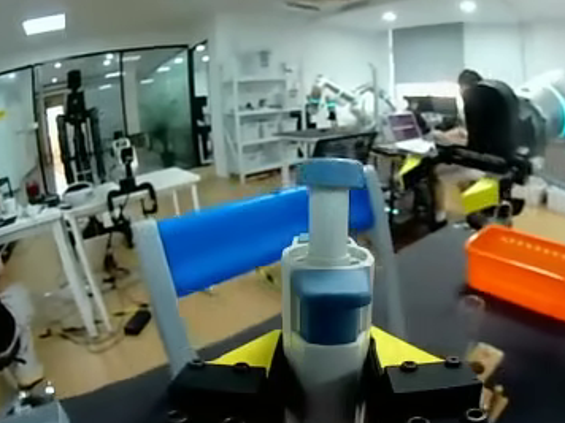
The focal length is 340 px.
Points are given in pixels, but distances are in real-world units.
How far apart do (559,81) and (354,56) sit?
236.15 inches

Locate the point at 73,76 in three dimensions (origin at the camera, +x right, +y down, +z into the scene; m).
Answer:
(-1.927, -1.186, 2.448)

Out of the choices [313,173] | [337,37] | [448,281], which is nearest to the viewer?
[313,173]

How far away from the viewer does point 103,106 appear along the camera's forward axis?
15.931ft

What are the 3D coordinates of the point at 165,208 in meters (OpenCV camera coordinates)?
(-1.410, -0.034, 3.901)

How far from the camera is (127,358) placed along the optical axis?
58.83 inches

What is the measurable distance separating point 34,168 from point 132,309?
4.128 meters

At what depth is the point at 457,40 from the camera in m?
4.627

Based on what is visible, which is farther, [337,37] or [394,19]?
[337,37]

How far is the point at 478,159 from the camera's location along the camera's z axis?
349 mm

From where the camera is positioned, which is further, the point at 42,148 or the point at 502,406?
the point at 42,148

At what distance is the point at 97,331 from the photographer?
1673 millimetres

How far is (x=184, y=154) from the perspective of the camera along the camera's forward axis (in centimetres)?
589.8

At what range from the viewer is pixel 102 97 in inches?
189.18

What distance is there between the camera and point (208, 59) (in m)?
4.785

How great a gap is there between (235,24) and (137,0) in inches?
62.04

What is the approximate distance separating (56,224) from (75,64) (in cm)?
450.8

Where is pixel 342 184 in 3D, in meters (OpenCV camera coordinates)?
(0.016, -0.007, 0.092)

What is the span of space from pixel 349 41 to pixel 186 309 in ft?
17.870

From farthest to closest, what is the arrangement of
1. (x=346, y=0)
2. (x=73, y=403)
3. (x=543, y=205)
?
(x=346, y=0) → (x=543, y=205) → (x=73, y=403)

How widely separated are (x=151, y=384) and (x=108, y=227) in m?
2.807

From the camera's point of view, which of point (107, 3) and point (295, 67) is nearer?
point (107, 3)

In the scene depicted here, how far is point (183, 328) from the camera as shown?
0.284m
